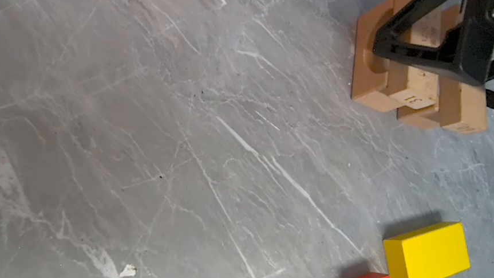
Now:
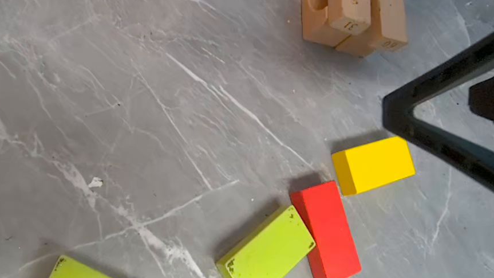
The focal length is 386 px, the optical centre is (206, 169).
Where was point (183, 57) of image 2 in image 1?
[235, 121]
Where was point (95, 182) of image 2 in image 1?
[128, 271]
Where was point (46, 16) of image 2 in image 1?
[85, 66]
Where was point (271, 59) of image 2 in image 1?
[328, 128]
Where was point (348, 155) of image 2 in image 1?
[404, 245]
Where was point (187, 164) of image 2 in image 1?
[231, 249]
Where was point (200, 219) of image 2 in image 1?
out of view
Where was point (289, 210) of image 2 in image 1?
out of view
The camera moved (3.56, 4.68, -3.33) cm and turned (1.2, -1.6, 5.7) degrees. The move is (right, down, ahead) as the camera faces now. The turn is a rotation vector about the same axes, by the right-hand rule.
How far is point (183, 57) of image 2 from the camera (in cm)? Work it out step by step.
In image 1: (235, 121)
Lens distortion: small, but non-square pixels can throw off triangulation
Estimated depth ≈ 25.6 cm
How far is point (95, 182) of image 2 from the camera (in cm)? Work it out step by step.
In image 1: (128, 271)
Lens distortion: small, but non-square pixels can throw off triangulation
Estimated depth ≈ 22.2 cm
